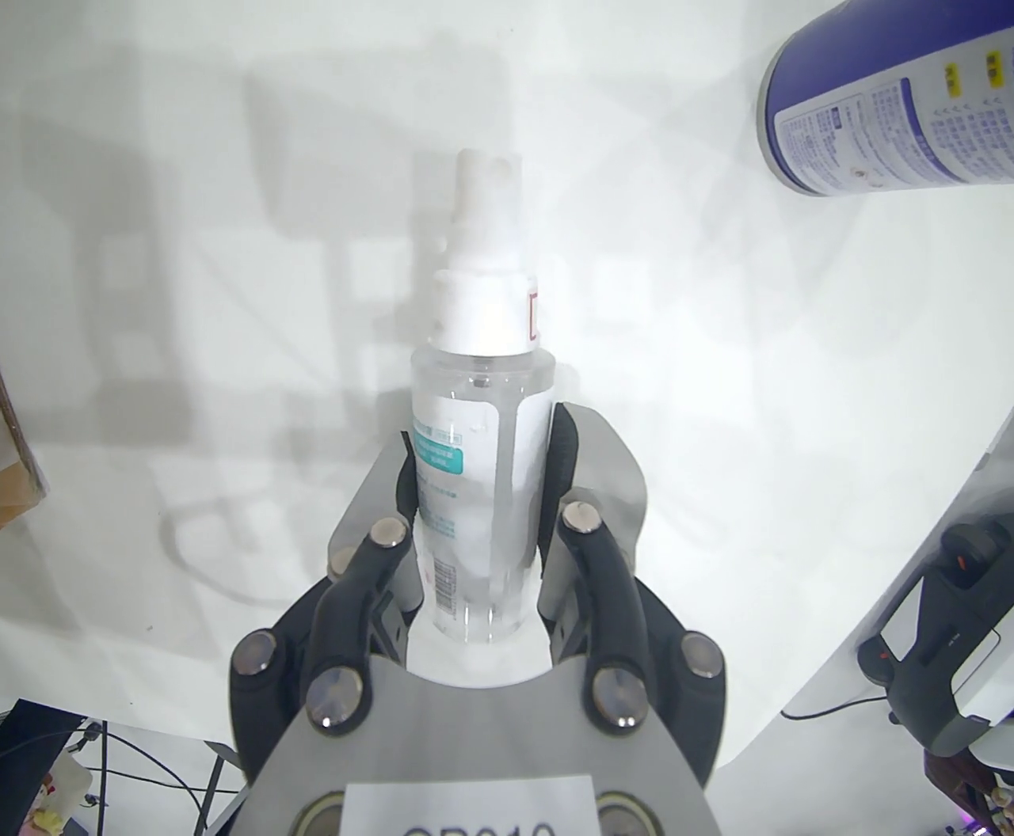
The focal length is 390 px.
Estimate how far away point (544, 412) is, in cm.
9.8
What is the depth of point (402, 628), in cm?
8.4
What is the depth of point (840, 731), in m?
1.243
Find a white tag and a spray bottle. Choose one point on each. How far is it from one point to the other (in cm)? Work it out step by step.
White tag: at (540, 805), depth ~ 4.9 cm
Spray bottle: at (484, 375), depth ~ 8.7 cm
Difference in the image plane ~ 6.2 cm
Depth difference = 8.7 - 4.9 = 3.8 cm
Straight-line distance = sqrt(difference in the image plane**2 + depth difference**2) = sqrt(6.2**2 + 3.8**2) = 7.3 cm
